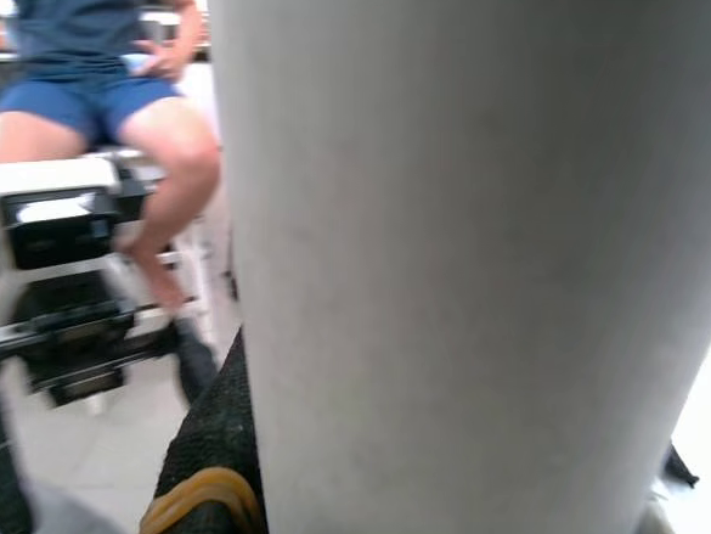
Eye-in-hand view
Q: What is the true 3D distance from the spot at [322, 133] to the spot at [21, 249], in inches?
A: about 7.4 in
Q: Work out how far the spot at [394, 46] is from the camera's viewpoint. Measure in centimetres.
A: about 4.5 cm
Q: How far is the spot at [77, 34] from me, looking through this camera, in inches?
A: about 36.8 in
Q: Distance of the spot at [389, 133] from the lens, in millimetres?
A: about 48 mm
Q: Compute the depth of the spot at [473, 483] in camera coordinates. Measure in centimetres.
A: about 6.2 cm
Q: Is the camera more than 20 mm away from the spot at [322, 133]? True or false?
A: true
